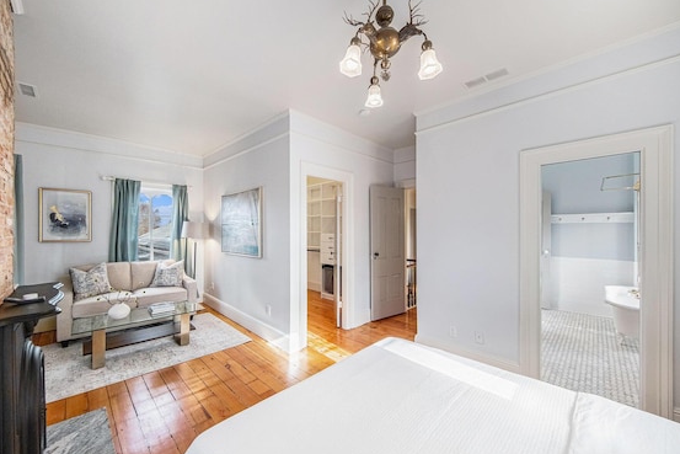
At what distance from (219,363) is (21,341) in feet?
5.87

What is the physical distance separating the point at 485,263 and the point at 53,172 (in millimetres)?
5372

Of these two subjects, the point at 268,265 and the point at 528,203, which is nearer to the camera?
the point at 528,203

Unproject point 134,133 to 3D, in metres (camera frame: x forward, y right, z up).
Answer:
(3.75, -2.86, 1.28)

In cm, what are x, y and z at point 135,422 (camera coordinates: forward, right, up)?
(182, -144, -138)

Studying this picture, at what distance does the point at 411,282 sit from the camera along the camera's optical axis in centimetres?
519

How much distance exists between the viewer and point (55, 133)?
3548mm

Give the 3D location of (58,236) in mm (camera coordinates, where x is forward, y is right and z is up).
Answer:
(3551, -3839, -139)

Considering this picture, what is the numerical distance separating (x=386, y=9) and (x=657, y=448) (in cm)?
187

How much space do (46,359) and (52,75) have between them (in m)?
2.71

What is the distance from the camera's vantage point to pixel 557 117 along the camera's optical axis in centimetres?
241

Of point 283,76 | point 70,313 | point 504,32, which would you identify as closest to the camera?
point 504,32

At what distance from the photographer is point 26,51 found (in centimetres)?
200

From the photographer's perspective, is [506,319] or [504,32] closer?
[504,32]

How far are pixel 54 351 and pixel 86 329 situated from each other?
0.84 meters

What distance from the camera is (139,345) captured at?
2.94 meters

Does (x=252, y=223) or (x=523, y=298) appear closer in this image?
(x=523, y=298)

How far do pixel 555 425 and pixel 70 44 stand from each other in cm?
354

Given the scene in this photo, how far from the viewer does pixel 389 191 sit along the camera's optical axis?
14.3ft

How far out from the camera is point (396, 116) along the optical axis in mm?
3302

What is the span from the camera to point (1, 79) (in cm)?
123

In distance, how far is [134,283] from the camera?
3849mm

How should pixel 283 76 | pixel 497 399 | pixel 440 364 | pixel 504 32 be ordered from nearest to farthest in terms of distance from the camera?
1. pixel 497 399
2. pixel 440 364
3. pixel 504 32
4. pixel 283 76
